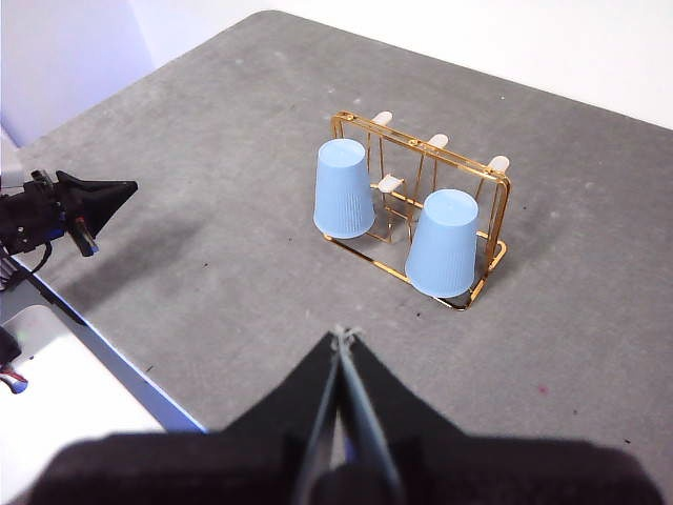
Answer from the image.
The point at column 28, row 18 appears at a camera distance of 104.0 cm.
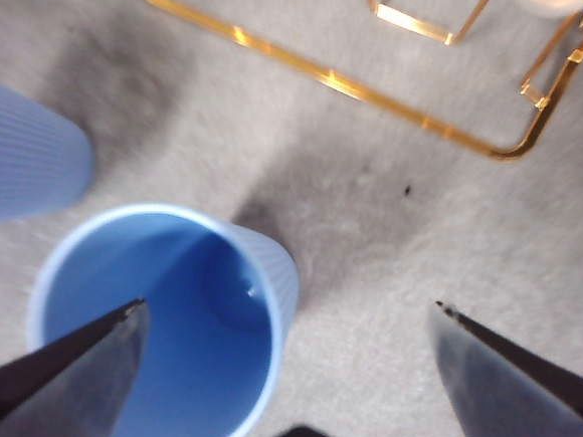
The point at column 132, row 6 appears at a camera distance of 25.7 cm.
